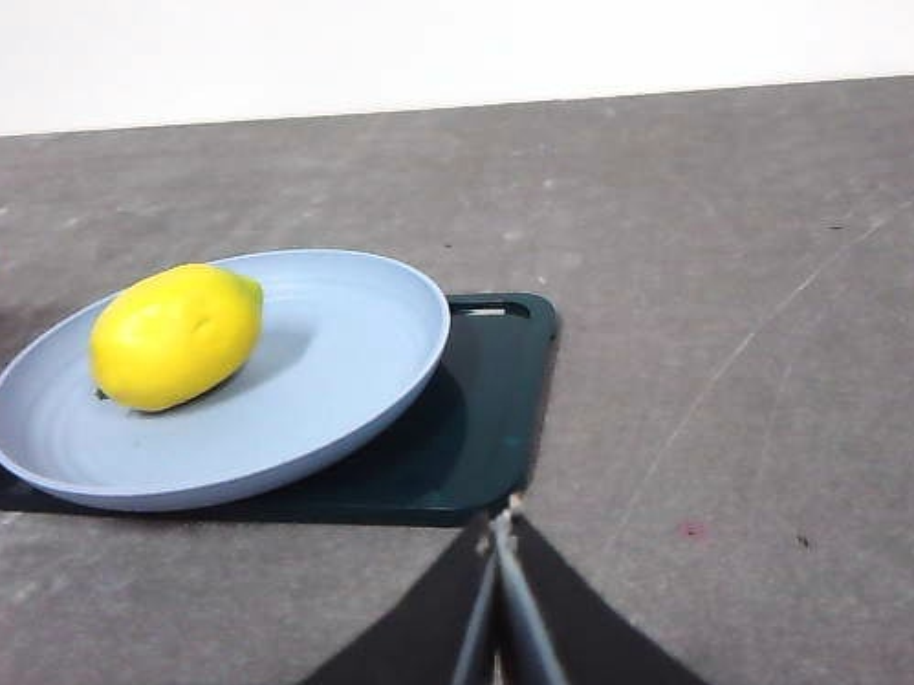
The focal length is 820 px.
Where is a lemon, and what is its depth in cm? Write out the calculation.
Location: (180, 330)
Endpoints: (94, 375), (261, 292)
Apparent size = √((261 − 94)² + (375 − 292)²) = 186 px
Physical size ≈ 7.7 cm
Distance from the camera = focal length × physical size ÷ apparent size = 820 × 7.7 ÷ 186 = 33.9 cm
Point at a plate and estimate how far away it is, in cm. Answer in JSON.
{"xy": [347, 350], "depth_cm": 39.7}
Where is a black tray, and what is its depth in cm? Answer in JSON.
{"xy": [453, 458], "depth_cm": 32.8}
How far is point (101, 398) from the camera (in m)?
0.369
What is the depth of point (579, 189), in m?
0.554
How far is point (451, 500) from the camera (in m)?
0.305
